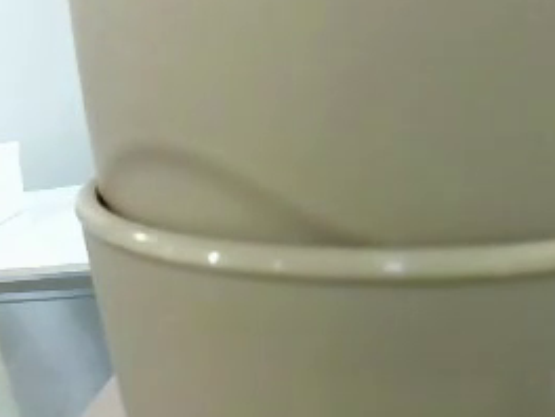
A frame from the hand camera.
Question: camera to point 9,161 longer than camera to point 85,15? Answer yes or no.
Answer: yes

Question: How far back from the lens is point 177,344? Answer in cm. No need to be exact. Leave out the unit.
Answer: 7

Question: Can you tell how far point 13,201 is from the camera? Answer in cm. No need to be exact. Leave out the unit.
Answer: 155

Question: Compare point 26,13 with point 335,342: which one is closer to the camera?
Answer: point 335,342

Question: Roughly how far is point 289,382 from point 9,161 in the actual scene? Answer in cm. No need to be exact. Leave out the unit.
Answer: 159

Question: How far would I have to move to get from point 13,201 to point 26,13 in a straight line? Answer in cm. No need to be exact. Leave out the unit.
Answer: 95

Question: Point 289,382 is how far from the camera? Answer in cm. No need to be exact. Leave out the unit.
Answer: 6

